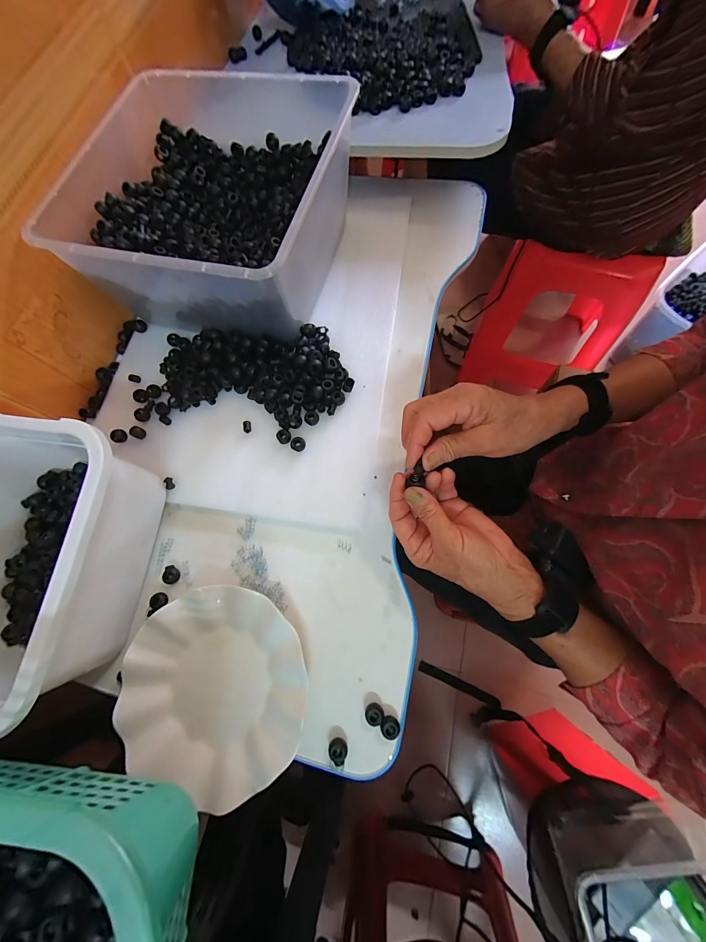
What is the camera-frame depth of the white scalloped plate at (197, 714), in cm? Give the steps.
Edge pixels: (218, 585), (218, 816)
Real span across the view: about 22.8 cm
Span in the image = 816 - 585 = 231 px
Focal length: about 320 px
Distance from the camera = focal length * real span / span in the image = 320 * 22.8 / 231 = 31.6 cm
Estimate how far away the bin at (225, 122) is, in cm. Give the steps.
Edge pixels: (25, 227), (343, 227)
Real span across the view: about 40.7 cm
Span in the image = 343 - 25 = 318 px
Distance from the camera = focal length * real span / span in the image = 320 * 40.7 / 318 = 41.0 cm
